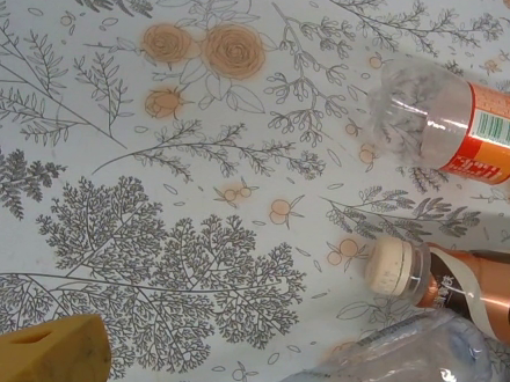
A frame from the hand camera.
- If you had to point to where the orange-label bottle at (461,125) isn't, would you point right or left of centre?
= left
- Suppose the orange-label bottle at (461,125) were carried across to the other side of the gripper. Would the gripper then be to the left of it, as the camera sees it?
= no
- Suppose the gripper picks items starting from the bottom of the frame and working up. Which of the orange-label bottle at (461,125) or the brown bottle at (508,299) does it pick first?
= the brown bottle
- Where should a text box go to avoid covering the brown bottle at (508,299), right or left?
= left
